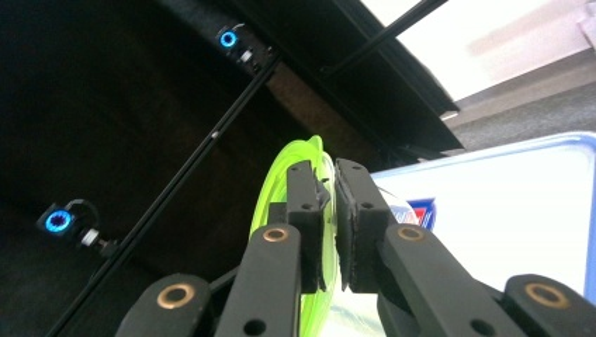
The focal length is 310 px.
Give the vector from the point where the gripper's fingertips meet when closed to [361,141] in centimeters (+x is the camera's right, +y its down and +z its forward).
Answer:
(35.1, -15.7, 159.5)

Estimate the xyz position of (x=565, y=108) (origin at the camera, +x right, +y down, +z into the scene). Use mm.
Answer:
(1088, -241, 1231)

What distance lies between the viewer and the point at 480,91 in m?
1.705

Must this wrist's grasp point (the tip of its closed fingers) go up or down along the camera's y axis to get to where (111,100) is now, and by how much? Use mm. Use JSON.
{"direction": "up", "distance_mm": 240}

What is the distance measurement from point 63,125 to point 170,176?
0.360 metres

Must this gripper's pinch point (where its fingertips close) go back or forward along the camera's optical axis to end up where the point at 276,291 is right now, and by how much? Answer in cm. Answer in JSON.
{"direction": "back", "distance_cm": 5.8}

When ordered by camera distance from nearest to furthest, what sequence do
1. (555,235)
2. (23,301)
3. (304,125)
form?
(555,235) → (23,301) → (304,125)

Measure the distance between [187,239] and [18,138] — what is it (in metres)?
0.601

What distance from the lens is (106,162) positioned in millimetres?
1019

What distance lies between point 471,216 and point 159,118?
1041 mm

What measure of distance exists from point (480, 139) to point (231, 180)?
120.0cm

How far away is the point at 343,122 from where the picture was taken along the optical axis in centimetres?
165.8

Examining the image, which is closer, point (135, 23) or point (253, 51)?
point (135, 23)

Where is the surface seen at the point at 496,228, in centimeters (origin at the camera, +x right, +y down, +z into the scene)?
(29.0, 8.8, 44.1)

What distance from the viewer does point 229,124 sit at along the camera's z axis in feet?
4.074

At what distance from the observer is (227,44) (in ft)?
4.058

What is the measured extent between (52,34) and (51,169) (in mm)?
432

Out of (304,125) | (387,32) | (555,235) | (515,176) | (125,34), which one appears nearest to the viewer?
(555,235)

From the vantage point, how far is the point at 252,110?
136.0 centimetres

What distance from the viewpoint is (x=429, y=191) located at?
59.3 cm

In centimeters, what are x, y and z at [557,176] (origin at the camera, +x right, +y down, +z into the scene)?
(36.4, 1.1, 42.4)

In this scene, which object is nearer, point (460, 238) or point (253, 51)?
point (460, 238)

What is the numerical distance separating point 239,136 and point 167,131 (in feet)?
0.970

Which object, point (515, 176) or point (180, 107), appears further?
point (180, 107)

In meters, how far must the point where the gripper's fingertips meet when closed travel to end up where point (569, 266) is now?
0.393

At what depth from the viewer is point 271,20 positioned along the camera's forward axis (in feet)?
4.475

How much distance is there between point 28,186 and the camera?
0.912 meters
